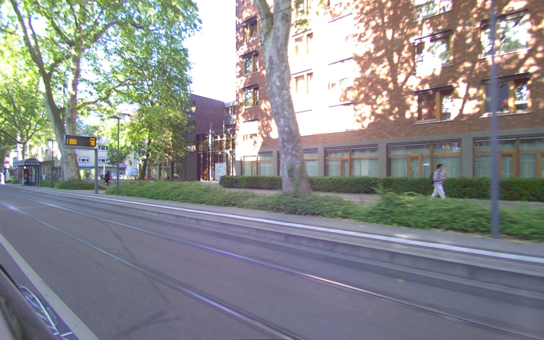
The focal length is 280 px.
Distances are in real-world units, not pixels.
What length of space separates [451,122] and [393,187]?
184 inches

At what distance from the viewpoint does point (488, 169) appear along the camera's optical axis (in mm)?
14853

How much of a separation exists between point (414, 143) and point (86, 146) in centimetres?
2006

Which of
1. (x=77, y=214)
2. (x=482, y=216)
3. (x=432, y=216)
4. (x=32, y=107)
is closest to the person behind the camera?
(x=482, y=216)

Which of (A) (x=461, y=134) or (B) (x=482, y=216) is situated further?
(A) (x=461, y=134)

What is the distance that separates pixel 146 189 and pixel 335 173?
42.2ft

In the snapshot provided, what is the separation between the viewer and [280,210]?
28.8ft

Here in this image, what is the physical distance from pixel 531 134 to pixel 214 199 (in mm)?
15207

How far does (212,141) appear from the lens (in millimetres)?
42341

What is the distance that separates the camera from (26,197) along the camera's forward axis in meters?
20.3

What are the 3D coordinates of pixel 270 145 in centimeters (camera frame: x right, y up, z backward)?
(20, 195, -2436)

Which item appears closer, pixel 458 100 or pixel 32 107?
pixel 458 100

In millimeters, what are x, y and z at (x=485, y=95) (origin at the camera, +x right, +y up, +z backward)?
(11391, 3710, -14770)

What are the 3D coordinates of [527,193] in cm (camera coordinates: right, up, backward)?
(1131, -106, -1228)

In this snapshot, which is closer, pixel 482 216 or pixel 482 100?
pixel 482 216

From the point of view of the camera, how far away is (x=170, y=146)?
38.6m

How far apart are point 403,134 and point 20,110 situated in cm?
4671

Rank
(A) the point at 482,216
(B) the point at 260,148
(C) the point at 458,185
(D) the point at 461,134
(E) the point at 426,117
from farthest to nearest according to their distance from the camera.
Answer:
(B) the point at 260,148 → (E) the point at 426,117 → (D) the point at 461,134 → (C) the point at 458,185 → (A) the point at 482,216

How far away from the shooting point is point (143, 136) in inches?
1657

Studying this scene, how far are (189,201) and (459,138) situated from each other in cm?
1450

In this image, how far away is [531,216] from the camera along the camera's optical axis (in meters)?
5.46

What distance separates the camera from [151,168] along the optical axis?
43.5 m

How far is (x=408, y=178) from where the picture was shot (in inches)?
622
